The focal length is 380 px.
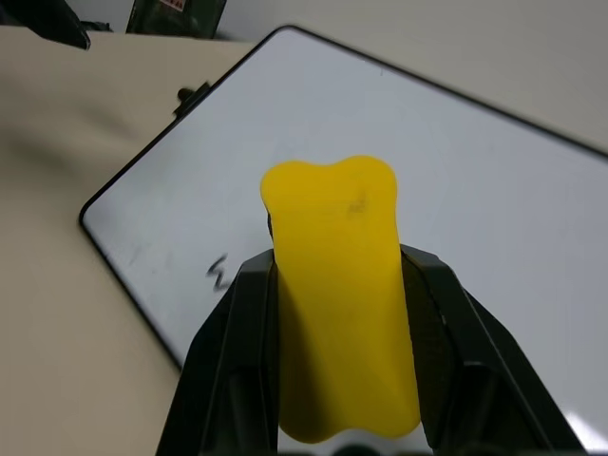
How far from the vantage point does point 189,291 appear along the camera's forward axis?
179 millimetres

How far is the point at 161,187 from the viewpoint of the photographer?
216mm

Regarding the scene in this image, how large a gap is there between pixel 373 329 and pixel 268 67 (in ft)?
0.679

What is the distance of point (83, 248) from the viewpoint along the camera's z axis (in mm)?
202

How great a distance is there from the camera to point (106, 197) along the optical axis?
0.722 ft

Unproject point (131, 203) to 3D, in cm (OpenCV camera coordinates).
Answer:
(-9.6, -1.4, 21.4)

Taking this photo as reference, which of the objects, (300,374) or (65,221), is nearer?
(300,374)

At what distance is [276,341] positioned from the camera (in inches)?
3.16

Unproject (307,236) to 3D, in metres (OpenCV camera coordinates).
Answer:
(0.002, 0.002, 0.092)

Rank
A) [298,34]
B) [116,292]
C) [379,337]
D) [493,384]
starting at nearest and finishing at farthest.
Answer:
[493,384]
[379,337]
[116,292]
[298,34]

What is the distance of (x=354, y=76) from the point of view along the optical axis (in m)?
0.230

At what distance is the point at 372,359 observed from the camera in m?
0.084

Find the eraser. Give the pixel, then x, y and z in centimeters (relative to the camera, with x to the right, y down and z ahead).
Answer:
(340, 294), at (1.0, 1.6, 8.8)

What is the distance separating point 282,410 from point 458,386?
0.125 feet

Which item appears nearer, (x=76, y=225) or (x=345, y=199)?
(x=345, y=199)

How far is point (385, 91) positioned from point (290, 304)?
17.4 cm

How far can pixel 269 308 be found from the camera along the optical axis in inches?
2.93

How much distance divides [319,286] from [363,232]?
0.017 metres
